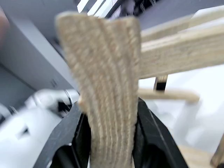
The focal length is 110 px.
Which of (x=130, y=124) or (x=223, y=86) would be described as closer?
(x=130, y=124)

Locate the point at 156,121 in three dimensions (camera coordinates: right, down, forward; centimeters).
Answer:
(2.6, 1.8, 6.0)

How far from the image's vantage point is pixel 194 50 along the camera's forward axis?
64 mm

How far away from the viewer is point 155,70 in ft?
0.232

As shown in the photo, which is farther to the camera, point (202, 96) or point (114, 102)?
point (202, 96)

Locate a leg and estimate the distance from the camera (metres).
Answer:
(175,56), 0.067 metres

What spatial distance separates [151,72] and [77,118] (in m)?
0.055

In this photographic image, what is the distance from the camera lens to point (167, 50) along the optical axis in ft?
0.217

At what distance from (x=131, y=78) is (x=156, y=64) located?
0.079ft

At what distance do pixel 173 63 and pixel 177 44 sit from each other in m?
0.011

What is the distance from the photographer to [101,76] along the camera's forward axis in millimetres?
58

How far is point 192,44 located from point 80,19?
0.215ft

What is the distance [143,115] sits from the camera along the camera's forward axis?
6.2 centimetres

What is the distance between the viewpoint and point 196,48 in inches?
2.51

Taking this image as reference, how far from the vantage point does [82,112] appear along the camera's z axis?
6.3 cm

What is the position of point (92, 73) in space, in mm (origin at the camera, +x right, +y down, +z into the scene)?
(-10, -9, 57)

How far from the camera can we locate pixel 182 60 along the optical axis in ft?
0.223
